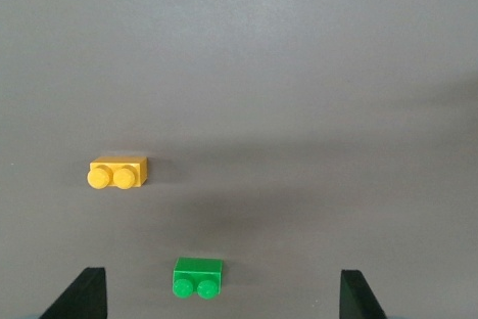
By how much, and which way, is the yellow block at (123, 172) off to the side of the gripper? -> 144 millimetres to the left
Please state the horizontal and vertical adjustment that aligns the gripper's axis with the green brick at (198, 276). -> 58 millimetres to the left, 162 millimetres down
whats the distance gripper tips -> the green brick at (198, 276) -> 381 millimetres
